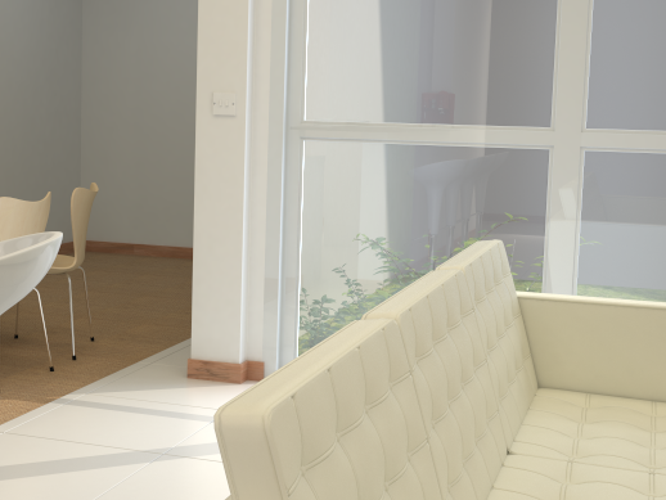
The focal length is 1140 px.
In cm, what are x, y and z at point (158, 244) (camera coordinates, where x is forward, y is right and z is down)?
(1014, -157, -5)

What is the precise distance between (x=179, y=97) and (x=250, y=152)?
15.3 ft

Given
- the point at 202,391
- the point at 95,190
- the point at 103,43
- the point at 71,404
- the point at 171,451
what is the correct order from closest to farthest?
the point at 171,451, the point at 71,404, the point at 202,391, the point at 95,190, the point at 103,43

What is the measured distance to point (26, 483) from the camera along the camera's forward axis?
12.9ft

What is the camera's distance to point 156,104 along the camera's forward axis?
9999 millimetres

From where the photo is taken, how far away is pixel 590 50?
5.06 m

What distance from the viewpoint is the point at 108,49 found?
10.1 metres

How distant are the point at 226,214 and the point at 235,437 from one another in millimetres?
3988

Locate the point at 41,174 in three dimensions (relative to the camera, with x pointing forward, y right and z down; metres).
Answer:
(9.61, -2.49, -0.65)

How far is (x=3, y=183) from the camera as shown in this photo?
355 inches

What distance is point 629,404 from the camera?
3593 mm

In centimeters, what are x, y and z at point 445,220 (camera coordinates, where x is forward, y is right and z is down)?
(531, 52, -14)

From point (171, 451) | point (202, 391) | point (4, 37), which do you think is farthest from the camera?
point (4, 37)

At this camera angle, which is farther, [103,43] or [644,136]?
[103,43]

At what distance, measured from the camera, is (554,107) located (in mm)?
5122

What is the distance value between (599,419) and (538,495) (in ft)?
2.58

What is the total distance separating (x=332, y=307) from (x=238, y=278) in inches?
18.7

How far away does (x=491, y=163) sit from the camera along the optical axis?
5.23m

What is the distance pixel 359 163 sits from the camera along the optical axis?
539cm

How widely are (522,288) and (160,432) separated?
1.78 meters

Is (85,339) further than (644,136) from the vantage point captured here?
Yes

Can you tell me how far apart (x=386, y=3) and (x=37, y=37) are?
4973 mm
